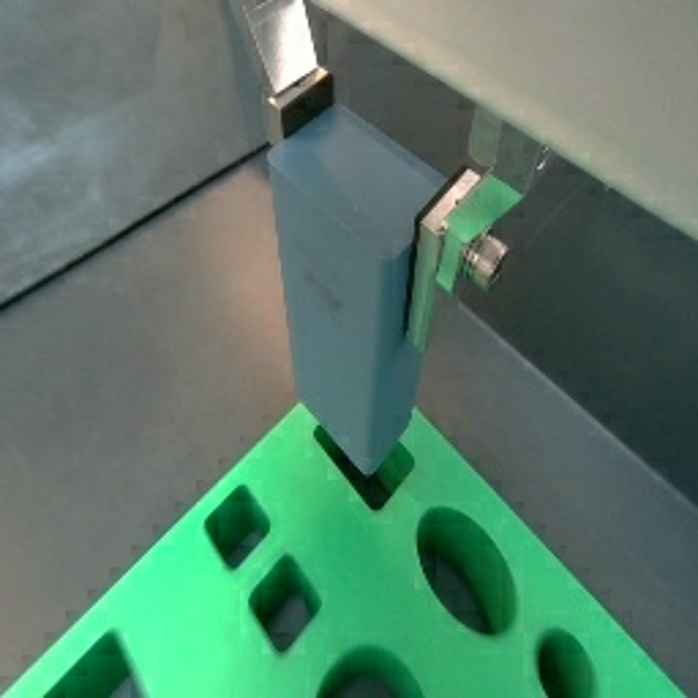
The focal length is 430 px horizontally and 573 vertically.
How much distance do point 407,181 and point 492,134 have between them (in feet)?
0.092

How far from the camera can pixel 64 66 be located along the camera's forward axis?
0.371 m

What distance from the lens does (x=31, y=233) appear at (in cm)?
36.0

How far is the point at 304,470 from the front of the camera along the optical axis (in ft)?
0.769

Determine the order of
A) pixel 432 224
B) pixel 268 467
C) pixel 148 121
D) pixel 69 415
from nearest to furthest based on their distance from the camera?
pixel 432 224, pixel 268 467, pixel 69 415, pixel 148 121

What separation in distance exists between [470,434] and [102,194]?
358mm

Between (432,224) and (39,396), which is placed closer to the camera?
(432,224)

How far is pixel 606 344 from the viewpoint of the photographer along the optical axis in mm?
288

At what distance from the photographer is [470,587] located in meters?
0.251

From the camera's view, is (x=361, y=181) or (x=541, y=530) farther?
(x=541, y=530)

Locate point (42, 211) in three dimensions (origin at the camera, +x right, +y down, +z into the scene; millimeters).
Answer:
(-258, -89, 364)

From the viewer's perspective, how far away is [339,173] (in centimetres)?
12.5

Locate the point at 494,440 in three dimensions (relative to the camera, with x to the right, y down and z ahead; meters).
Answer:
(0.110, 0.049, 0.303)

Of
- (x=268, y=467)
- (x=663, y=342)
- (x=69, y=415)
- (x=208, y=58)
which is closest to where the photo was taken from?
(x=268, y=467)

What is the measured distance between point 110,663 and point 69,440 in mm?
135

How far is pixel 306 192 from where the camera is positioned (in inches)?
4.79

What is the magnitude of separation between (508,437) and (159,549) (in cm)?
23.2

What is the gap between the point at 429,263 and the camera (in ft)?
0.374

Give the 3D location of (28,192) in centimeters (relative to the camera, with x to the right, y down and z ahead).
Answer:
(-26.6, -10.0, 35.9)

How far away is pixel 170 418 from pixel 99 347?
8.3 centimetres

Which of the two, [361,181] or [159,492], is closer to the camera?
[361,181]

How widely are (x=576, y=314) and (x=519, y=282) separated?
0.043 meters

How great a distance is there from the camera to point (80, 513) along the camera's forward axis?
0.884 ft
